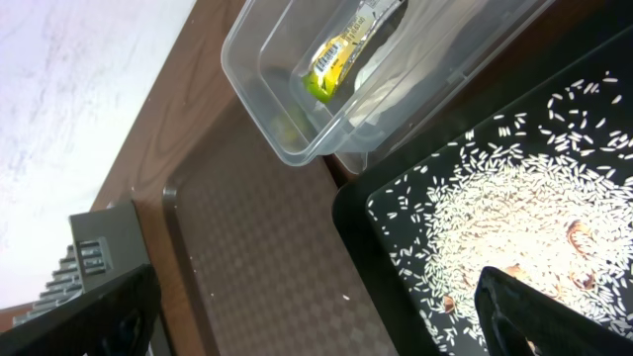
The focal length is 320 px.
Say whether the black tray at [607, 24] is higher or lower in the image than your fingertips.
higher
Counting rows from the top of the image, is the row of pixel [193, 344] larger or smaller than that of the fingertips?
larger
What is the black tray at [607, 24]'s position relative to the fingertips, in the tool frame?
17.4 centimetres right / 7.5 centimetres up / 13.9 centimetres forward
